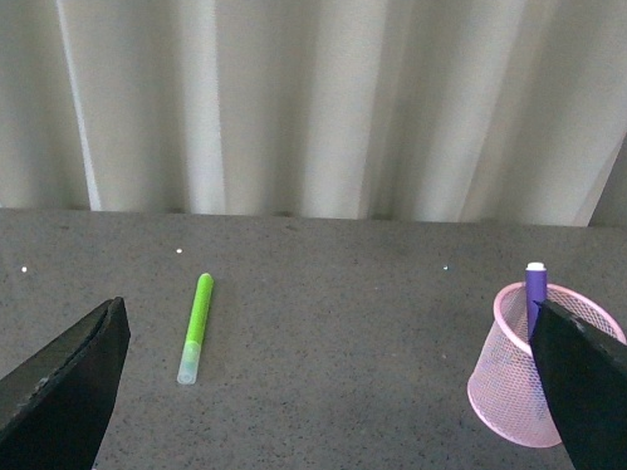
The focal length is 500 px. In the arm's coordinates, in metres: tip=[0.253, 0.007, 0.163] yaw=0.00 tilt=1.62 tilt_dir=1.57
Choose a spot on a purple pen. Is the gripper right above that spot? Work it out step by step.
Purple pen: at (535, 270)
Where the gripper would land: below the picture
Error right in the picture ≈ 0.196 m
Error up in the picture ≈ 0.244 m
Picture right, in the arm's axes = (cos(yaw), sin(yaw)) = (cos(0.00), sin(0.00)) = (1.000, 0.000)
Picture up, in the arm's axes = (-sin(yaw), cos(yaw)) = (0.000, 1.000)
Move = error right × picture right + error up × picture up = 0.196 × (1.000, 0.000) + 0.244 × (0.000, 1.000) = (0.196, 0.244) m
New position = tip + move = (0.253, 0.007) + (0.196, 0.244) = (0.449, 0.251) m
Distance to move = √(0.196² + 0.244²) = 0.313 m
Lined up (within 0.02 m)? 0.313 ≥ 0.02, so no
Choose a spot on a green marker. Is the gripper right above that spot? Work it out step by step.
Green marker: at (186, 376)
Where the gripper would land: below the picture
Error right in the picture ≈ -0.079 m
Error up in the picture ≈ 0.236 m
Picture right, in the arm's axes = (cos(yaw), sin(yaw)) = (cos(0.00), sin(0.00)) = (1.000, 0.000)
Picture up, in the arm's axes = (-sin(yaw), cos(yaw)) = (0.000, 1.000)
Move = error right × picture right + error up × picture up = -0.079 × (1.000, 0.000) + 0.236 × (0.000, 1.000) = (-0.079, 0.236) m
New position = tip + move = (0.253, 0.007) + (-0.079, 0.236) = (0.174, 0.243) m
Distance to move = √((-0.079)² + 0.236²) = 0.249 m
Lined up (within 0.02 m)? 0.249 ≥ 0.02, so no
